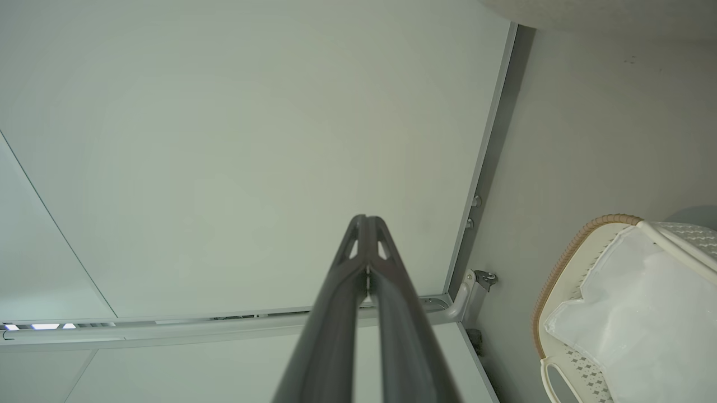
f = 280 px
whether the point at (279, 240) is farther from the viewer than the point at (506, 23)
Yep.
How far is the point at (506, 23) away from the point at (559, 342)?
63.9 cm.
Tell me how far into the scene the point at (485, 215) sits, measured from the camera.
86.8 cm.
which is nearer, the point at (185, 368) or the point at (559, 342)
The point at (559, 342).
